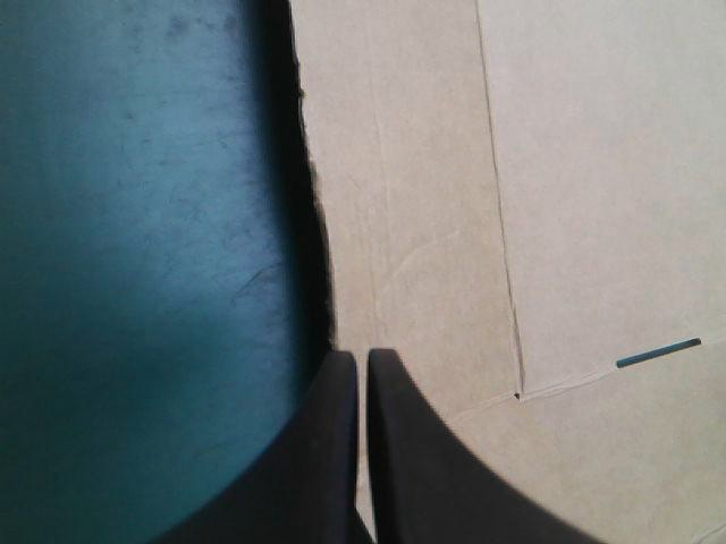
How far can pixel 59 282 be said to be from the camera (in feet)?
0.588

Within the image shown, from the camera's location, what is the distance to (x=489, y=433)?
24.0cm

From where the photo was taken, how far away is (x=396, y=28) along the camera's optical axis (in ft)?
0.778

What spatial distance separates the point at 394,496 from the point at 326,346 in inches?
5.76

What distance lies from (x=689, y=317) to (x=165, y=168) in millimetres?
264

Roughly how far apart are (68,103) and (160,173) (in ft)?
0.116

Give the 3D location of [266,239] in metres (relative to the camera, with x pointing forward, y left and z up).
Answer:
(0.207, 0.034, 0.002)

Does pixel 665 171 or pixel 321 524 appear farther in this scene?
pixel 665 171

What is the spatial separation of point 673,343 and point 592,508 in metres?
0.091

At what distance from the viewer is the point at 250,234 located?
205 millimetres

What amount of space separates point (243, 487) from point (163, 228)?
13.9 centimetres

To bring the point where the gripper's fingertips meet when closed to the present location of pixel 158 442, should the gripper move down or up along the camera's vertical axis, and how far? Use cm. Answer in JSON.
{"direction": "down", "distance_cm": 3.4}

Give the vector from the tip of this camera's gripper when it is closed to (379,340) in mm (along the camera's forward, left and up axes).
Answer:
(99, -7, -6)

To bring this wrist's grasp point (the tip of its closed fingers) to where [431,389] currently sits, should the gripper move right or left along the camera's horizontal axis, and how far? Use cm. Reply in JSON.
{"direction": "right", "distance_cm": 2.8}

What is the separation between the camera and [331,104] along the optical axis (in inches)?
8.73

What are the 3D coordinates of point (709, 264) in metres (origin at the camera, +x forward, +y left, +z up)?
(0.300, -0.186, -0.011)

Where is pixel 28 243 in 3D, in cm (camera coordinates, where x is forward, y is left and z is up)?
(17.7, 10.3, 0.0)

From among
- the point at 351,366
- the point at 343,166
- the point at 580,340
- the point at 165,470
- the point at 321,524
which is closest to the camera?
the point at 321,524

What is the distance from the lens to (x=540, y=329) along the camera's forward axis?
9.98 inches

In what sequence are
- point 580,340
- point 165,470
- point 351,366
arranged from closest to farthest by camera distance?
point 351,366
point 165,470
point 580,340

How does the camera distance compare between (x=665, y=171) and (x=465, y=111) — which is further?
(x=665, y=171)

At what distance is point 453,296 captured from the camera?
0.237 metres

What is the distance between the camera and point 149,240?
0.191 m

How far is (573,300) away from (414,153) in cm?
10.3

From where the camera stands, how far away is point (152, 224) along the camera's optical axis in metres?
0.192

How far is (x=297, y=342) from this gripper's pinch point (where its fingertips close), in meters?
0.092

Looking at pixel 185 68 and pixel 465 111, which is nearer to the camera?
pixel 185 68
